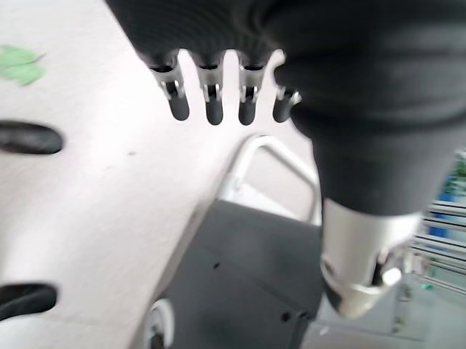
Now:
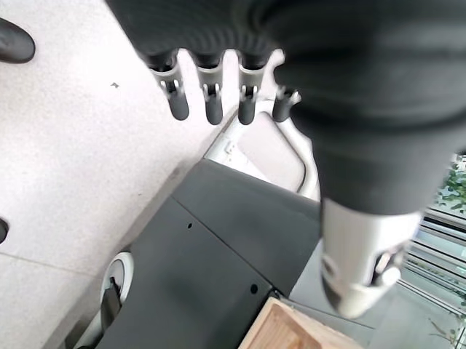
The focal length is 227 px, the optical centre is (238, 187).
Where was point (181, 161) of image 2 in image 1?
[197, 205]
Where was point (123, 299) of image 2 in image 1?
[167, 346]
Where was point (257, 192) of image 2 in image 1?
[271, 224]
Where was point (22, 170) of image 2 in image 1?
[64, 241]
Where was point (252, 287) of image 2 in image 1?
[283, 316]
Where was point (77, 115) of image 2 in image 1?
[104, 185]
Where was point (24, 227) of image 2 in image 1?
[71, 292]
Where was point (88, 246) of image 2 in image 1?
[127, 299]
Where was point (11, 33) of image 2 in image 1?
[43, 131]
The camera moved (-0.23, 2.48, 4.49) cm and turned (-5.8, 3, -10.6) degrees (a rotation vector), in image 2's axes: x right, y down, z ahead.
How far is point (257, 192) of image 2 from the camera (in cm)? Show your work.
In image 1: (271, 224)
Lens distortion: small
With the camera's turn undone = (271, 224) rotated by (5.8, -3, 10.6) degrees = (254, 205)
Disparity in y = 205 - 192 = 13 px
Pixels from centre = 205 - 187 = 18 px
Depth = (focal length × move down - pixels from centre × move ahead) / disparity = (227 × 2.48 - 18 × 4.49) / 13 = (562.96 - 80.82) / 13 = 482.14 / 13 = 37.1 cm
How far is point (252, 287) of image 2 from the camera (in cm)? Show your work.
In image 1: (283, 316)
Lens distortion: small
With the camera's turn undone = (283, 316) rotated by (5.8, -3, 10.6) degrees = (248, 291)
Disparity in x = 248 - 252 = -4 px, too small to triangulate
Depth by eye ≈ 27.7 cm
